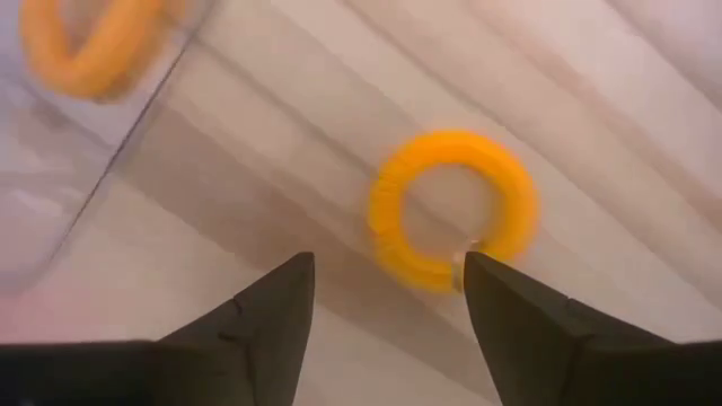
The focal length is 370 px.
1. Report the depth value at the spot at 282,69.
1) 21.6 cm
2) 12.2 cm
2)
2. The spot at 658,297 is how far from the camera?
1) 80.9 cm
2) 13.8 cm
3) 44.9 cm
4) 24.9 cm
2)
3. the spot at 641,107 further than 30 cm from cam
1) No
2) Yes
1)
